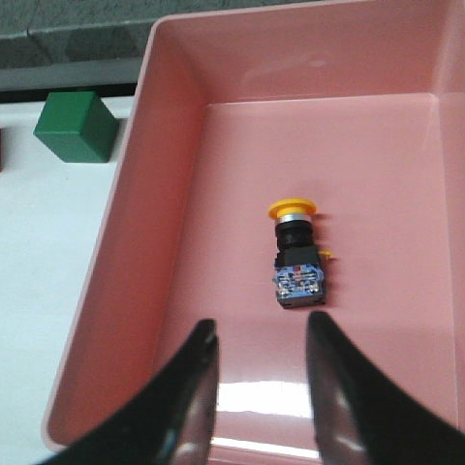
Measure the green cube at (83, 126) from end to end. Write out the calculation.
True size ≈ 7.3 cm
Opposite edges: (36, 126), (117, 126)
Size in pixels = 117 − 36 = 81 px
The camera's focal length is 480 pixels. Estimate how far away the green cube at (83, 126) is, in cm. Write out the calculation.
Depth = focal length × true size / size in pixels = 480 × 7.3 / 81 = 43.3 cm
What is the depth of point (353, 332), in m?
0.343
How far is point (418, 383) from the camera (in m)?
0.318
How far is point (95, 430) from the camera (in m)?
0.070
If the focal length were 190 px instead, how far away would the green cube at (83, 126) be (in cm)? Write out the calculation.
Depth = focal length × true size / size in pixels = 190 × 7.3 / 81 = 17.1 cm
